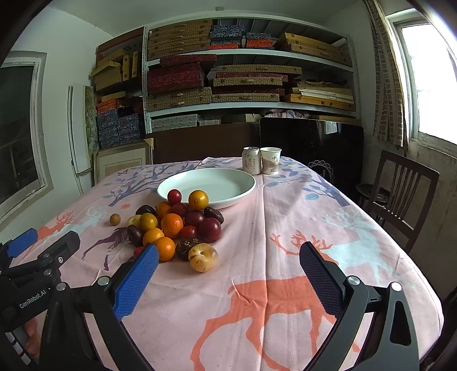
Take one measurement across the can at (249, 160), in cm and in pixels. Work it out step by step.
Real size ≈ 6.3 cm
Edge pixels: (242, 160), (261, 160)
Size in pixels = 261 - 242 = 19 px
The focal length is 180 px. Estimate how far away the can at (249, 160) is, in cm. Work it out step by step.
Distance from the camera = focal length · real size / size in pixels = 180 · 6.3 / 19 = 59.7 cm
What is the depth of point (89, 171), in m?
1.272
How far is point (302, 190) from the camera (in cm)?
43.1
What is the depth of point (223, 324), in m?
0.150
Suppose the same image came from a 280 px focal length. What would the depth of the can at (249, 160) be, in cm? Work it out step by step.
Distance from the camera = focal length · real size / size in pixels = 280 · 6.3 / 19 = 92.8 cm
